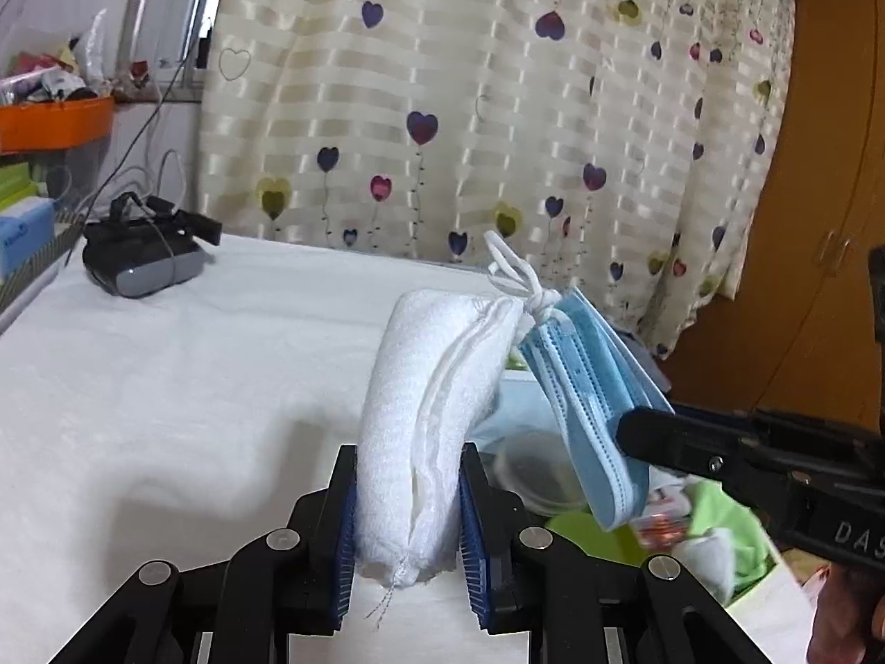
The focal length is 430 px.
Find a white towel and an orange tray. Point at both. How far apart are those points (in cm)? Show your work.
White towel: at (445, 345), depth ≈ 13.0 cm
Orange tray: at (71, 123), depth ≈ 45.3 cm
Gap in the image plane ≈ 64.5 cm
Depth gap = 45.3 − 13.0 = 32.3 cm
Total distance = √(gap in the image plane² + depth gap²) = √(64.5² + 32.3²) = 72.1 cm
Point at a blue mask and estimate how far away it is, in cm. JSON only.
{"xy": [591, 379], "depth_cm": 14.5}
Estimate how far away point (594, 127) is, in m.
0.795
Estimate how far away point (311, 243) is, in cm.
74.4
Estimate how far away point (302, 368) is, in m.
0.373
